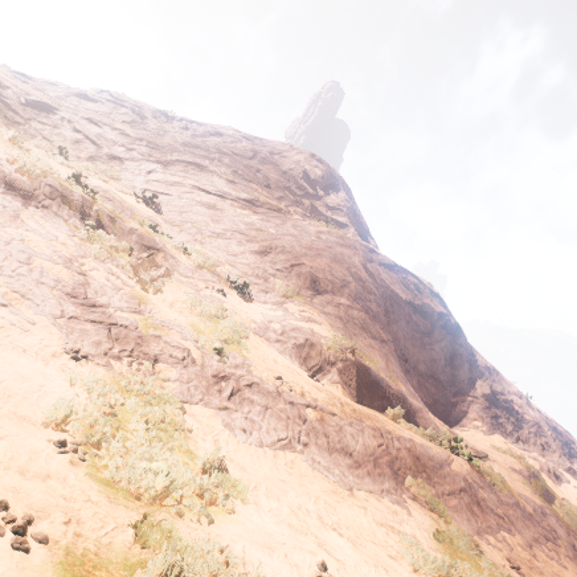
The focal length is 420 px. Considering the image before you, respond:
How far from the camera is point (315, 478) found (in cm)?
855

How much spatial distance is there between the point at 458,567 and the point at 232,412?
4693mm

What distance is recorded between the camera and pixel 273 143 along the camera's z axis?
45.0 m

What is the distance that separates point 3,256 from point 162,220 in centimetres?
900

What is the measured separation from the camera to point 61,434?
503 centimetres

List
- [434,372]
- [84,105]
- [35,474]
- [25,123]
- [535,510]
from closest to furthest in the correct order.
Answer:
1. [35,474]
2. [535,510]
3. [25,123]
4. [434,372]
5. [84,105]

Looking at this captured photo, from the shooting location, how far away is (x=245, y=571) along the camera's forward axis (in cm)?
460

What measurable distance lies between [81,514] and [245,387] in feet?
17.7

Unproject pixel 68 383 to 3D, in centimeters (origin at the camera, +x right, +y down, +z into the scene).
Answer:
(-346, 147, 635)

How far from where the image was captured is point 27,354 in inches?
251

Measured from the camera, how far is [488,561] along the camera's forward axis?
9600mm

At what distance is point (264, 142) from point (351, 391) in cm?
3669

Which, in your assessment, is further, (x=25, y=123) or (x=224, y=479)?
(x=25, y=123)

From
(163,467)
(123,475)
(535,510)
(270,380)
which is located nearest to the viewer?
(123,475)

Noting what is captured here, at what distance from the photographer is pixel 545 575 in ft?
37.0

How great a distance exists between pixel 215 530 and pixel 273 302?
10735mm

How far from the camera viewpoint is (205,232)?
57.9 feet

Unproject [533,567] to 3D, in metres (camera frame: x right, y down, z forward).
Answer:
(5.61, 6.44, 11.23)

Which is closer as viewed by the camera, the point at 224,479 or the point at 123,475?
the point at 123,475

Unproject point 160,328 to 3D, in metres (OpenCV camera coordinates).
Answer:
(-2.88, 0.88, 9.24)

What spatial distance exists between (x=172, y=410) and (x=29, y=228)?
224 inches

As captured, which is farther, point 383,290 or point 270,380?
point 383,290

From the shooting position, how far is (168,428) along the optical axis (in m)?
6.67
